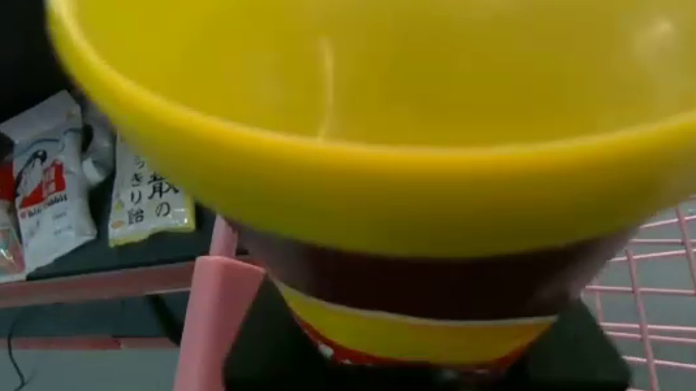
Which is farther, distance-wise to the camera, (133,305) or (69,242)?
(133,305)

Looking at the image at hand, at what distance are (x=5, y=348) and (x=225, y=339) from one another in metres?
1.594

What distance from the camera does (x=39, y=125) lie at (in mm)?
586

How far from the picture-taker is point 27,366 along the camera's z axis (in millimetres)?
1257

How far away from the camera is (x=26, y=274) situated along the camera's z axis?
57.6cm

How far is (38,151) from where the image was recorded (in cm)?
57.3

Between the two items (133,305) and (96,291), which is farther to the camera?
(133,305)

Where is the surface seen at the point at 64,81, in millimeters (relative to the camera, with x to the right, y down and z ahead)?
(-421, -171, 642)

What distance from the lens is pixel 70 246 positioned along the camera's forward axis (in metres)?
0.531

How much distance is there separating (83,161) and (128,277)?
0.163 metres

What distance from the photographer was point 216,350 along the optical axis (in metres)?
0.133

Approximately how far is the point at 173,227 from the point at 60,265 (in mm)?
201

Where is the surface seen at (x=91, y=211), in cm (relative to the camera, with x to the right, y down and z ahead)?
(-32.2, 1.9, 55.0)

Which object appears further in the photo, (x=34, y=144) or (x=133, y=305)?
(x=133, y=305)

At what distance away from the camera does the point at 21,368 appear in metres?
1.266

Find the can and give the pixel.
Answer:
(406, 104)

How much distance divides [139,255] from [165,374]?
653 millimetres

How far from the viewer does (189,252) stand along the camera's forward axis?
45.4cm
